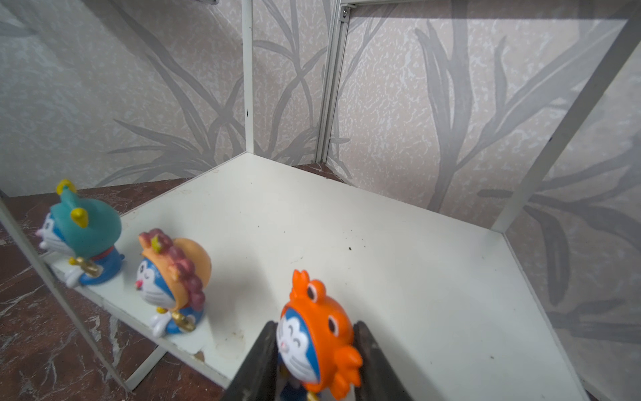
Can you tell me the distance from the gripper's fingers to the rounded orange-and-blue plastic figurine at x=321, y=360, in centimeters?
2.4
